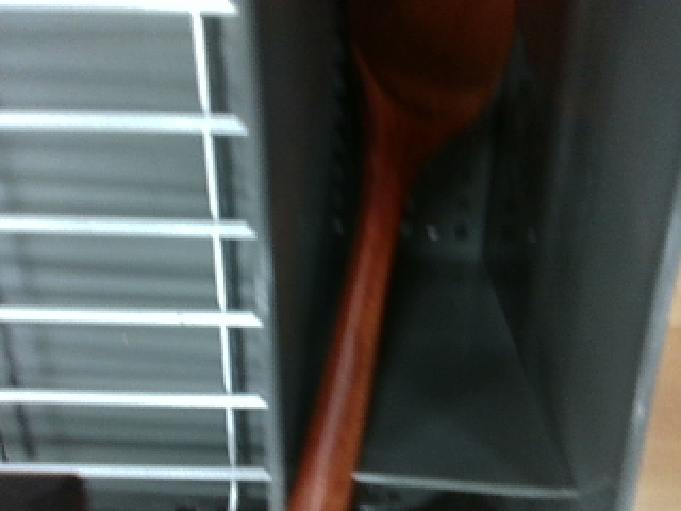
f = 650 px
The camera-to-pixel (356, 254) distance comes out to 12 cm.
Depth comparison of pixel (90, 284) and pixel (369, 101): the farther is pixel (90, 284).
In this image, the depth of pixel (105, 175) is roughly 21 cm.
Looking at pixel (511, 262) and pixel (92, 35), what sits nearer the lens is pixel (511, 262).
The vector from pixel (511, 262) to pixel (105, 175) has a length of 13 cm.
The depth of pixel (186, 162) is 20 cm.
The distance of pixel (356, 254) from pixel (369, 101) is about 3 cm.
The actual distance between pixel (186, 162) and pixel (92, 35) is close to 4 cm.
